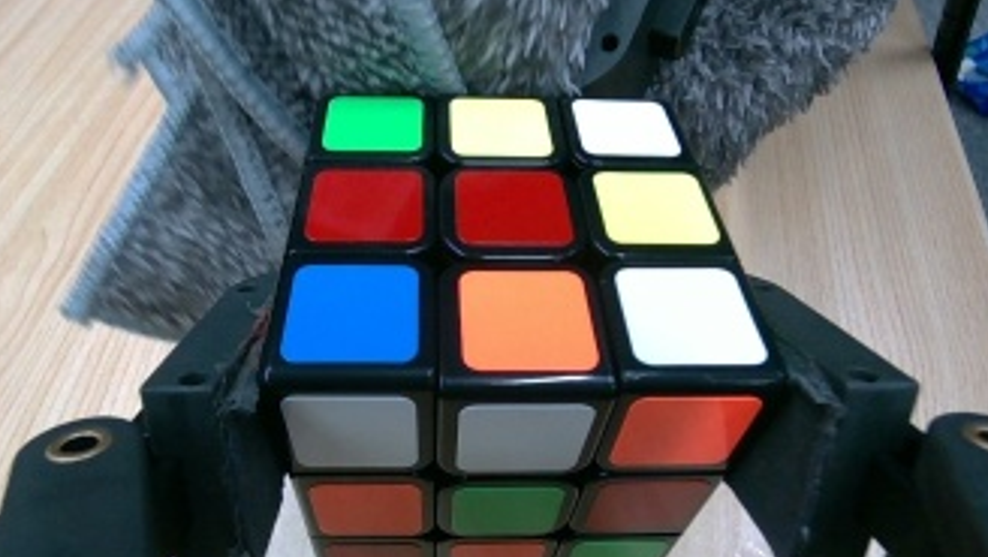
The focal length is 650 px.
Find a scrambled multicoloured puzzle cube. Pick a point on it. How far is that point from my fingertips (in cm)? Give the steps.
Where the fingertips would meet: at (514, 368), depth ≈ 11.2 cm
Scrambled multicoloured puzzle cube: at (519, 332), depth ≈ 7.8 cm
Ahead = object depth - fingertip depth = 7.8 - 11.2 = -3.4 cm
Right of the fingertips ≈ -0.3 cm
Down from the fingertips ≈ -0.6 cm
Distance = √(ahead² + right² + down²) = √((-3.4)² + (-0.3)² + (-0.6)²) = 3.5 cm
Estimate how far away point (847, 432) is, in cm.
7.1
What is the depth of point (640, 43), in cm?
11.7
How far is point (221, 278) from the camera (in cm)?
13.9
